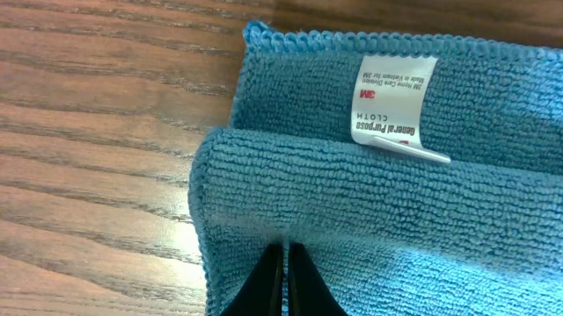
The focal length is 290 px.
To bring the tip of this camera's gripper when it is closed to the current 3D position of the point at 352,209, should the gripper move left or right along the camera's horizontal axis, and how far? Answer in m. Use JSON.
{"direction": "right", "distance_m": 0.020}

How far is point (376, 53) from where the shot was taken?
0.079 metres

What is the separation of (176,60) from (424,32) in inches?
2.84

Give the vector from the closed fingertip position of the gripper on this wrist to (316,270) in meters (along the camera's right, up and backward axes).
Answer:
(0.009, 0.005, 0.022)

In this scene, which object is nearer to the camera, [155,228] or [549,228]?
[549,228]

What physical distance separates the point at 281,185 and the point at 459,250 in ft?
0.177

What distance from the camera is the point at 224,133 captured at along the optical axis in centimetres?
8.2

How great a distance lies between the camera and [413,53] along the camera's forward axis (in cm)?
7.9

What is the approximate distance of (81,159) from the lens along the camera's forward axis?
9.5cm

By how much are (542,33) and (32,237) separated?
0.584ft

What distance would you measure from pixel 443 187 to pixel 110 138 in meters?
0.102

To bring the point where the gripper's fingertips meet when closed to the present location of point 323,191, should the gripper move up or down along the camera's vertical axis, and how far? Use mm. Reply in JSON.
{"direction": "up", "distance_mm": 25}

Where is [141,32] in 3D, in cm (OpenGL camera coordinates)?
(-4.2, 3.7, -8.4)

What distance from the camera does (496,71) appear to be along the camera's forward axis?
0.078 meters

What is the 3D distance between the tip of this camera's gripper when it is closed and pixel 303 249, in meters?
0.011

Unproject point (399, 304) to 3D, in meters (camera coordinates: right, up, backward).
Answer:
(0.039, -0.049, -0.094)

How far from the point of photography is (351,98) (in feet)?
0.268

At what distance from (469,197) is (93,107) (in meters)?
0.115

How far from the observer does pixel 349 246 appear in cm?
8.7

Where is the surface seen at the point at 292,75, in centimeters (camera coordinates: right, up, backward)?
(0.2, 2.4, -8.2)

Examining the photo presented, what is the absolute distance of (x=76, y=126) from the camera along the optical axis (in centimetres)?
9.2

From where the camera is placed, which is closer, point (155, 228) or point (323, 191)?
point (323, 191)

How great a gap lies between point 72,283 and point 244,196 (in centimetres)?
8.3

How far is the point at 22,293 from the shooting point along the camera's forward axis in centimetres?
11.1
